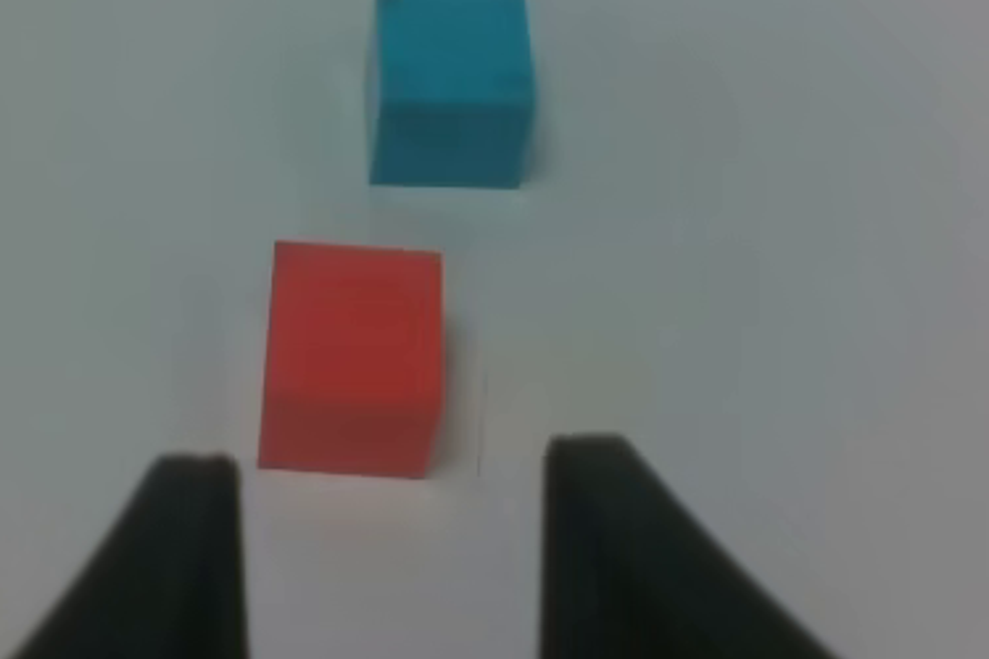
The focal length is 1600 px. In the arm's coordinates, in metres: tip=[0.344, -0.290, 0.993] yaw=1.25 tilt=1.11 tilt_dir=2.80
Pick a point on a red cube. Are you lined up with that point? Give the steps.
Red cube: at (352, 359)
Going straight down, the gripper lands: below the picture
Offset right in the picture ~ 0.022 m
Offset up in the picture ~ 0.139 m
Picture right, in the arm's axes = (cos(yaw), sin(yaw)) = (cos(1.25), sin(1.25)) = (0.315, 0.949)
Picture up, in the arm's axes = (-sin(yaw), cos(yaw)) = (-0.949, 0.315)
Move = offset right * picture right + offset up * picture up = 0.022 * (0.315, 0.949) + 0.139 * (-0.949, 0.315) = (-0.125, 0.065) m
Goal = tip + move = (0.344, -0.290) + (-0.125, 0.065) = (0.219, -0.225) m
Distance to move = sqrt((-0.125)**2 + 0.065**2) = 0.141 m
Lined up (within 0.02 m)? 0.141 >= 0.02, so no
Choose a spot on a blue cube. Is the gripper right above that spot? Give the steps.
Blue cube: at (452, 83)
Going straight down, the gripper lands: below the picture
Offset right in the picture ~ 0.050 m
Offset up in the picture ~ 0.219 m
Picture right, in the arm's axes = (cos(yaw), sin(yaw)) = (cos(1.25), sin(1.25)) = (0.315, 0.949)
Picture up, in the arm's axes = (-sin(yaw), cos(yaw)) = (-0.949, 0.315)
Move = offset right * picture right + offset up * picture up = 0.050 * (0.315, 0.949) + 0.219 * (-0.949, 0.315) = (-0.192, 0.116) m
Goal = tip + move = (0.344, -0.290) + (-0.192, 0.116) = (0.152, -0.174) m
Distance to move = sqrt((-0.192)**2 + 0.116**2) = 0.224 m
Lined up (within 0.02 m)? 0.224 >= 0.02, so no
